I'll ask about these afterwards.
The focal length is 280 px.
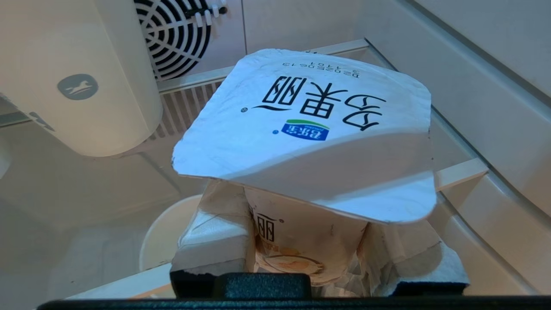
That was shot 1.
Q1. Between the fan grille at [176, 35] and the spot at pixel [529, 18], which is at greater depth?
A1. The fan grille at [176, 35].

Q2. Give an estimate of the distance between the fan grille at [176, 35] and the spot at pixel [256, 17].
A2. 11.4 cm.

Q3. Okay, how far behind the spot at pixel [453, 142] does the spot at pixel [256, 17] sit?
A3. 10.0 cm.

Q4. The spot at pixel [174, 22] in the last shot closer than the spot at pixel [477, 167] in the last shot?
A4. No.

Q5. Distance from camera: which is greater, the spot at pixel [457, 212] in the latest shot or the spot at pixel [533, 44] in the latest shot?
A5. The spot at pixel [457, 212] in the latest shot.

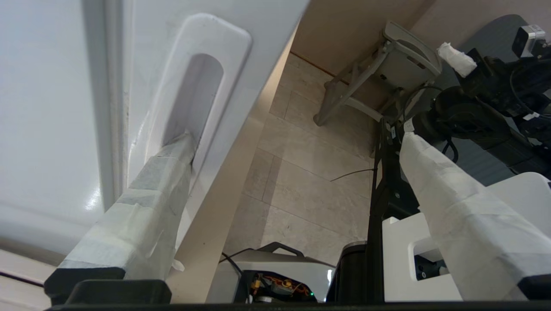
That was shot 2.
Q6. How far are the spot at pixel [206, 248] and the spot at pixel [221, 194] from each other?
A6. 8.2 cm.

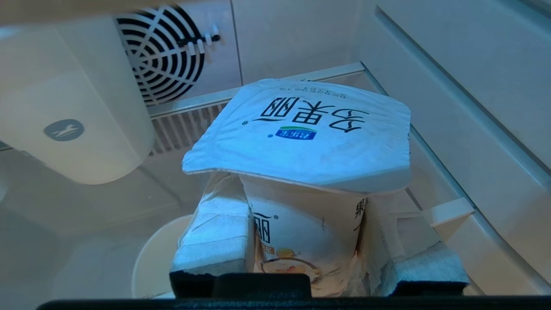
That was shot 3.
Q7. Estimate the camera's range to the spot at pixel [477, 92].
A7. 23.4 cm.

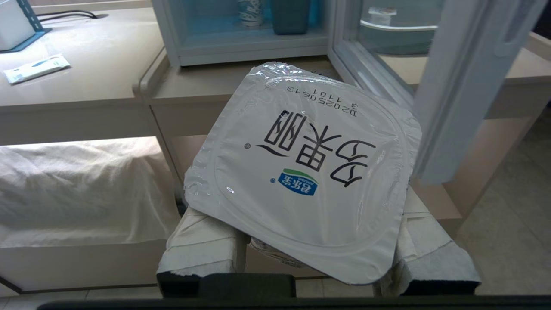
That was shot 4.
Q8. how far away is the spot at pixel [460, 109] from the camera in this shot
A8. 25.8 cm.

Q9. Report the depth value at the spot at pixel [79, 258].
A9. 97.2 cm.

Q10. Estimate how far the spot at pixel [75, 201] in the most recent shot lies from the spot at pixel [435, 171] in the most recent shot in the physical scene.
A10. 101.3 cm.

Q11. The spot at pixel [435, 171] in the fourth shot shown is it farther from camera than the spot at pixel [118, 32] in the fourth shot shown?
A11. No.

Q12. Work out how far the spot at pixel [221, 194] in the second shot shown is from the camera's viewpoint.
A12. 41.5 cm.

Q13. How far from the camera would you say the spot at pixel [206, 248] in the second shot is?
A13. 36.7 cm.

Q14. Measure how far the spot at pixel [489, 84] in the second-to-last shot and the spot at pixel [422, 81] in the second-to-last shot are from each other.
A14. 8.6 cm.

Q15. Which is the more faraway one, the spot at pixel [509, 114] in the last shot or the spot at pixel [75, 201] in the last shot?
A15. The spot at pixel [75, 201] in the last shot.

